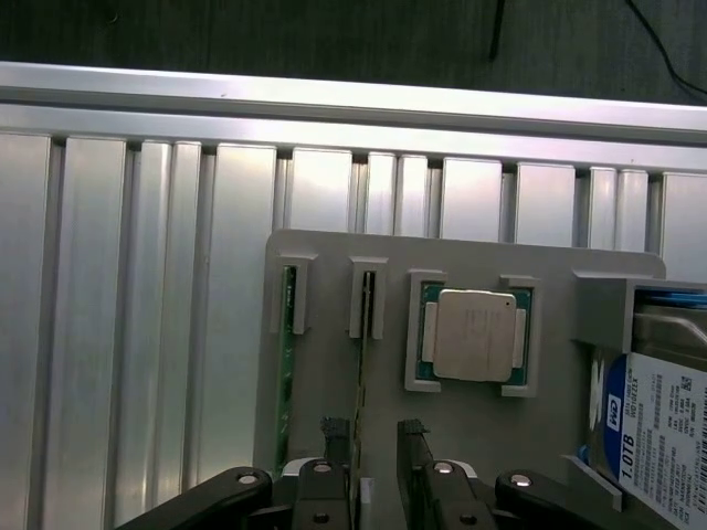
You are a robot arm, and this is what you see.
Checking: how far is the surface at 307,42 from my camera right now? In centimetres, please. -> Close to 107 centimetres.
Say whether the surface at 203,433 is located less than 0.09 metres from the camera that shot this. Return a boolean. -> false
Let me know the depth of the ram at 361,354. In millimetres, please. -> 198 millimetres, roughly.
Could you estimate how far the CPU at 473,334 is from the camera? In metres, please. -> 0.21 metres, roughly.
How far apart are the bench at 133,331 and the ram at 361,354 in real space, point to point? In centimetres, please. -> Just about 12 centimetres.
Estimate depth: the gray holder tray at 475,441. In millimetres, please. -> I'd say 220 millimetres.
